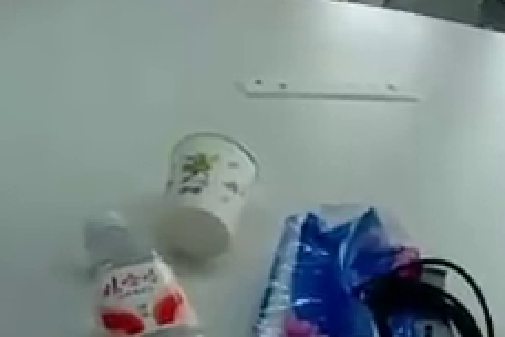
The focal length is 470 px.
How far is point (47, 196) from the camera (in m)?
0.38
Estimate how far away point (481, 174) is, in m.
0.53
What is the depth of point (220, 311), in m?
0.31
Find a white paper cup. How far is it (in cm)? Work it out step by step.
Location: (211, 169)
Endpoints: (180, 250), (225, 135)
Apparent size = √((225 - 180)² + (250 - 135)²) = 123 px
Real size ≈ 9.7 cm
Distance from the camera = focal length × real size / apparent size = 470 × 9.7 / 123 = 37.1 cm
